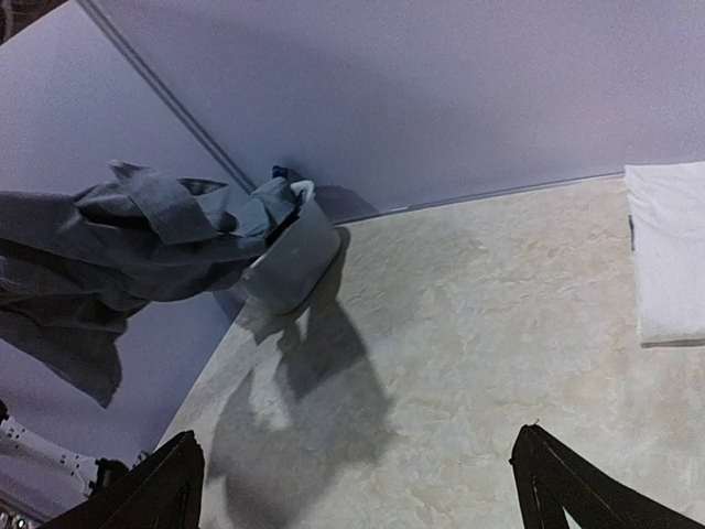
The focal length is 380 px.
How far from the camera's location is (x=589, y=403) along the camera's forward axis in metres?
0.30

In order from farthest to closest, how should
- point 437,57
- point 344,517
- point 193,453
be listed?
point 437,57
point 344,517
point 193,453

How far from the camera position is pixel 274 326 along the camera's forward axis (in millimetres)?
762

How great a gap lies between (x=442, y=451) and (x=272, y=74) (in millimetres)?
688

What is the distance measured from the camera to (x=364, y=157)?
0.74 meters

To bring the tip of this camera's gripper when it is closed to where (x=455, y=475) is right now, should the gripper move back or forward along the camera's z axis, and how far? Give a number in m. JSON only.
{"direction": "forward", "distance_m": 0.250}

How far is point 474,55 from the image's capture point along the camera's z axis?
46.5 centimetres

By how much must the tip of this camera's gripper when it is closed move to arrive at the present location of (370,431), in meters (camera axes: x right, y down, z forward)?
(0.020, 0.163, 0.356)

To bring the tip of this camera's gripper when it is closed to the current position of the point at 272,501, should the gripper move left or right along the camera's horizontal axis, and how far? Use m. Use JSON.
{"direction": "left", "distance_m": 0.116}

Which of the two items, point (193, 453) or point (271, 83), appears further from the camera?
point (271, 83)

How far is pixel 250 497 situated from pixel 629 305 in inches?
22.37

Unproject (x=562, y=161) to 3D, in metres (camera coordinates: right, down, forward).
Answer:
(0.335, -0.164, 0.528)

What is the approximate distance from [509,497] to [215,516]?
454 mm

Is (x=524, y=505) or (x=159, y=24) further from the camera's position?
(x=159, y=24)

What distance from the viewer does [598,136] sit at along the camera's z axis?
45.8cm

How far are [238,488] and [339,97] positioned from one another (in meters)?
0.69

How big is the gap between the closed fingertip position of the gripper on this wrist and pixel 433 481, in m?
0.33

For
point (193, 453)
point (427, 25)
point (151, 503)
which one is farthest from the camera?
point (427, 25)

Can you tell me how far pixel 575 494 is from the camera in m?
0.06

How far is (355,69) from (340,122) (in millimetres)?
128

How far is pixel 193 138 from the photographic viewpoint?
0.89 meters

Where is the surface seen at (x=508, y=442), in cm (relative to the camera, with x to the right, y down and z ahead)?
(15.8, 18.4, 33.4)

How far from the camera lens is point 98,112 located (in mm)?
700

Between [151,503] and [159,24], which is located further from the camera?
[159,24]

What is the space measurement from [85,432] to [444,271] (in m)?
0.85

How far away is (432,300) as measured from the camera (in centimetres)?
54.6

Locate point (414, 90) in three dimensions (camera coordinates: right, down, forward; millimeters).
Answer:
(98, -279, 562)
